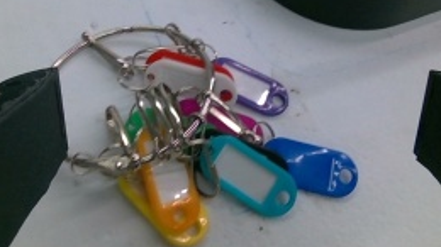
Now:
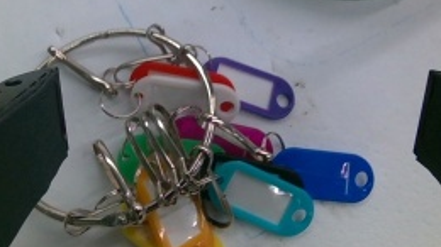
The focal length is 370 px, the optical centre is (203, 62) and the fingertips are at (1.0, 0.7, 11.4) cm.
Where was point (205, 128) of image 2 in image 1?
[203, 103]
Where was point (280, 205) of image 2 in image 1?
[265, 184]
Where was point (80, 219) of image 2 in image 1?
[85, 161]
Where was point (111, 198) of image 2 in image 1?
[113, 150]
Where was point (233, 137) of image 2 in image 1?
[227, 118]
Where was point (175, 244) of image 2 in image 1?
[164, 199]
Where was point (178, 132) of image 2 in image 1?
[180, 109]
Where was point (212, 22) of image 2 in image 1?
[223, 33]
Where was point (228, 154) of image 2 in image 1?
[221, 132]
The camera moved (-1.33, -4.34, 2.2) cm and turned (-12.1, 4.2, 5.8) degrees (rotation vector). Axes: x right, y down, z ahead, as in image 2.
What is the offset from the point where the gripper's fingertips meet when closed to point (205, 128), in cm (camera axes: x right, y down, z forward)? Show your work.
Match in image 1: (203, 103)
Lens distortion: small
Without the rotation = (203, 103) rotated by (12.1, -4.2, -5.8) degrees = (176, 26)
Parallax in y = 26 - 128 = -102 px
Pixels from centre = 26 - 62 = -36 px
Depth = (focal length * move down - pixels from centre * move ahead) / parallax = (370 * (-4.34) - (-36) * 2.2) / (-102) = (-1605.8 - (-79.2)) / (-102) = -1526.6 / (-102) = 15.0 cm
Right of the camera = (x - centre x) * depth / focal length = (205 - 203) * 15.0 / 370 = 0.1 cm
Down from the camera = (y - centre y) * depth / focal length = (128 - 62) * 15.0 / 370 = 2.7 cm
From the fingertips = (right, down, depth) - fingertips = (0.1, 2.7, 15.0) - (1.0, 0.7, 11.4) = (-0.9, 2.0, 3.6) cm
Between the fingers? no
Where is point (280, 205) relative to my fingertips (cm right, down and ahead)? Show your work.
Match in image 1: (265, 184)
Lens distortion: small
Without the rotation = (265, 184) rotated by (12.1, -4.2, -5.8) degrees = (243, 96)
Parallax in y = 96 - 205 = -109 px
Pixels from centre = 96 - 62 = 34 px
Depth = (focal length * move down - pixels from centre * move ahead) / parallax = (370 * (-4.34) - 34 * 2.2) / (-109) = (-1605.8 - 74.8) / (-109) = -1680.6 / (-109) = 15.4 cm
Right of the camera = (x - centre x) * depth / focal length = (280 - 203) * 15.4 / 370 = 3.2 cm
Down from the camera = (y - centre y) * depth / focal length = (205 - 62) * 15.4 / 370 = 6.0 cm
From the fingertips = (right, down, depth) - fingertips = (3.2, 6.0, 15.4) - (1.0, 0.7, 11.4) = (2.2, 5.3, 4.0) cm
Between the fingers? no
